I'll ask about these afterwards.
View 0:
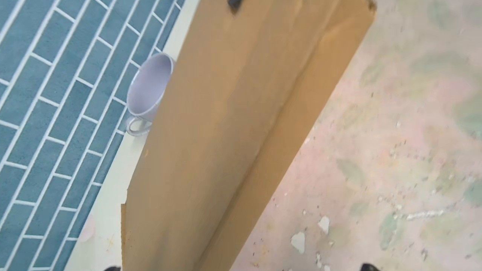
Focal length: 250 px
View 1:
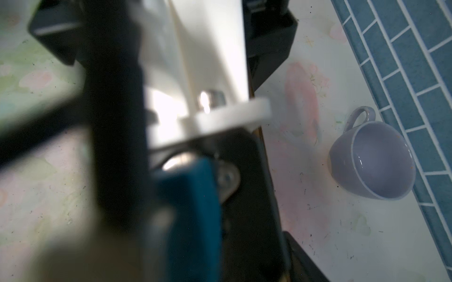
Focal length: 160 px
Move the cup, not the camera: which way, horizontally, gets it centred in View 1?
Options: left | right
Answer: left
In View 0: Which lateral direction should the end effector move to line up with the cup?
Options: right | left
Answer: left
